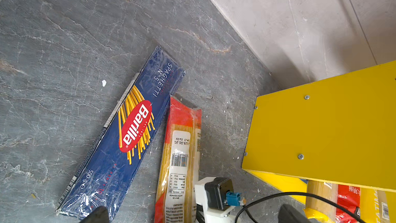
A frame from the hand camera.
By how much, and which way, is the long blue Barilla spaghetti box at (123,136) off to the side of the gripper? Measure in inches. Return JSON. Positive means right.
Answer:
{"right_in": -4.0}
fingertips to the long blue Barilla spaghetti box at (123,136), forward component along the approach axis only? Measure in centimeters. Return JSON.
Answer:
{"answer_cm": 15.5}
